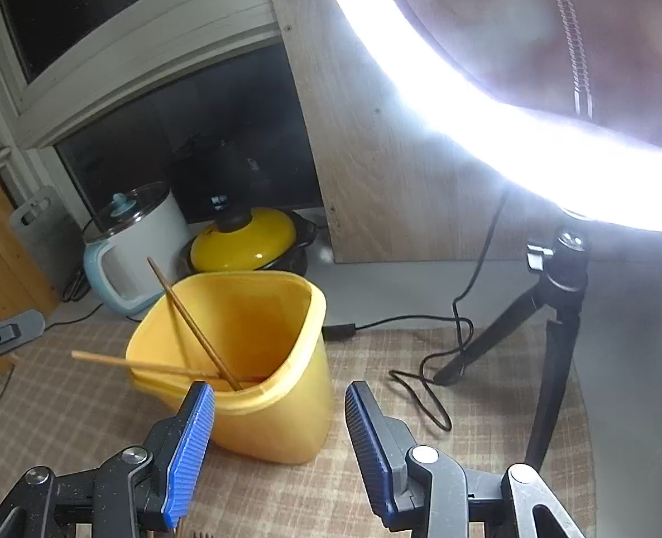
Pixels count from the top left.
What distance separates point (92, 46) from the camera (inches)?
Approx. 14.9 in
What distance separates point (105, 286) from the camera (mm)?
Approx. 422 mm
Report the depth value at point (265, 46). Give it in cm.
Approx. 43.9 cm
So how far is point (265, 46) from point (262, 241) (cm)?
Approx. 30.8 cm
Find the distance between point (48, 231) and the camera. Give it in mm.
Approx. 584 mm
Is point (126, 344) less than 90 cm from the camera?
Yes
